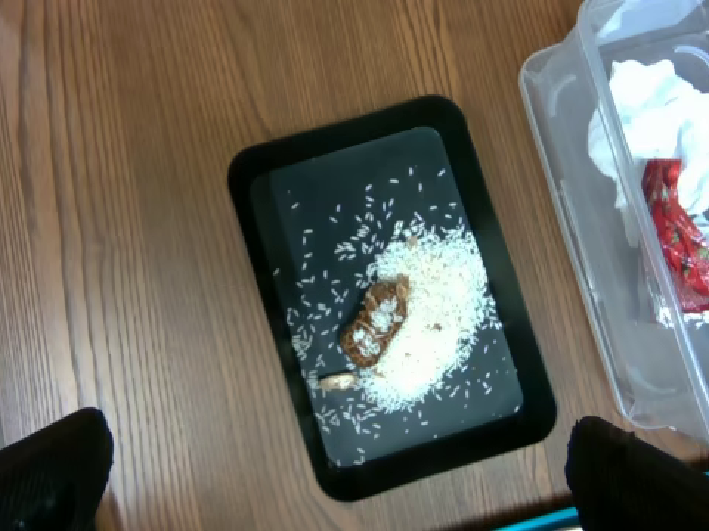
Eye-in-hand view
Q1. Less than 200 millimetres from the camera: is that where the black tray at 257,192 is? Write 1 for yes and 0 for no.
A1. 0

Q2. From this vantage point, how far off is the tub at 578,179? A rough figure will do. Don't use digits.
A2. Four hundred two millimetres.

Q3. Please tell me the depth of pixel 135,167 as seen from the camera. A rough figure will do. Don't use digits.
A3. Three hundred ninety-two millimetres.

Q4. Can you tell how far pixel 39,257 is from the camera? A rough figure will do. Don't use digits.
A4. Three hundred eighty-four millimetres.

